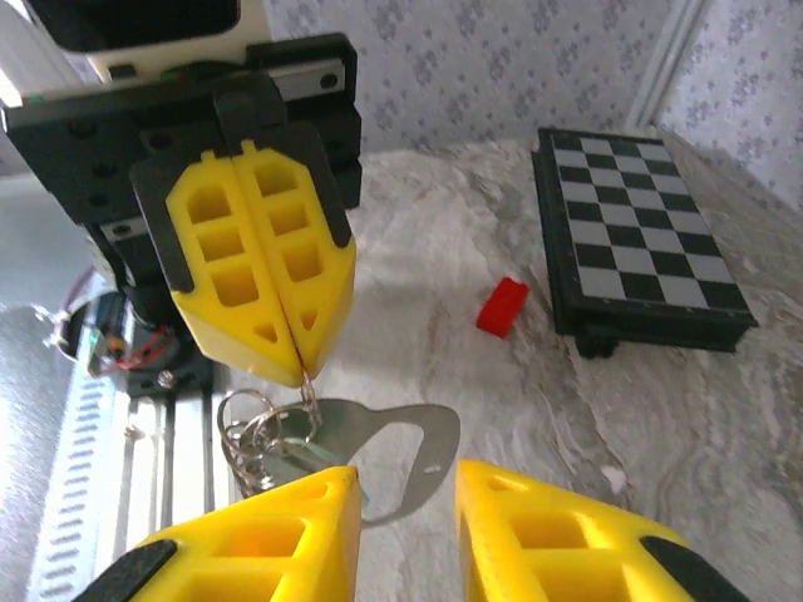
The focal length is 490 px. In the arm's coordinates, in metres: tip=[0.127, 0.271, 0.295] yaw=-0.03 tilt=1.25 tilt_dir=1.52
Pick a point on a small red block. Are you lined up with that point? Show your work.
Small red block: pixel (503, 306)
Going straight down, the gripper lands: below the image
Gap right in the image ≈ 0.112 m
Gap up in the image ≈ 0.302 m
Image right, in the arm's axes = (cos(yaw), sin(yaw)) = (cos(-0.03), sin(-0.03)) = (1.000, -0.030)
Image up, in the arm's axes = (-sin(yaw), cos(yaw)) = (0.030, 1.000)
Move = gap right * image right + gap up * image up = 0.112 * (1.000, -0.030) + 0.302 * (0.030, 1.000) = (0.121, 0.299) m
New position = tip + move = (0.127, 0.271) + (0.121, 0.299) = (0.248, 0.570) m
Length of the move = sqrt(0.121^2 + 0.299^2) = 0.323 m
Lined up (within 0.02 m)? 0.323 >= 0.02, so no
